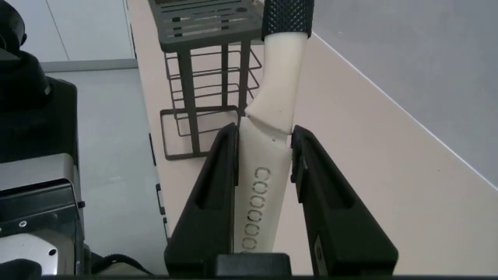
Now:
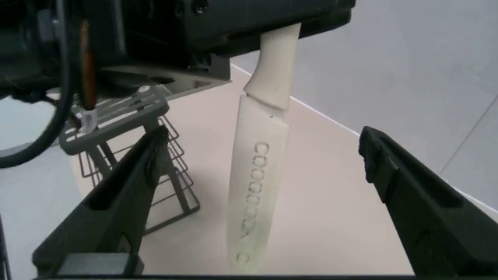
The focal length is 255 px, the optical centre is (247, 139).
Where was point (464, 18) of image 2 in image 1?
out of view
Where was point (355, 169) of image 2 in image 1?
[418, 156]
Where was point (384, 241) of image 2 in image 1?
[432, 231]
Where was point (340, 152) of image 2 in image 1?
[405, 134]
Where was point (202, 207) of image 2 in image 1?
hidden
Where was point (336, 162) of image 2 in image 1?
[398, 144]
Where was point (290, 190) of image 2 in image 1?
[344, 156]
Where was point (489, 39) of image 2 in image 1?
out of view
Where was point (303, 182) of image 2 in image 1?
[358, 152]
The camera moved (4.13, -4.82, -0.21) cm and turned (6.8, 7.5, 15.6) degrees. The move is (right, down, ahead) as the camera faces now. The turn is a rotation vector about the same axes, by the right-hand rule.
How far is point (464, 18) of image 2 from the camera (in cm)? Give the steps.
Match in image 1: out of view, so can't triangulate
Estimated depth ≈ 40.3 cm
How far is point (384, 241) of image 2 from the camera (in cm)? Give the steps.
Match in image 1: (432, 231)
Lens distortion: small
Corrected for the turn = (432, 231) rotated by (-6.8, -7.5, -15.6) degrees = (411, 209)
Parallax in y = 209 − 241 = -32 px
Pixels from centre = 209 − 139 = 70 px
Depth = (focal length × move down − pixels from centre × move ahead) / parallax = (255 × (-4.82) − 70 × (-0.21)) / (-32) = (-1229.1 − (-14.7)) / (-32) = -1214.4 / (-32) = 38.0 cm
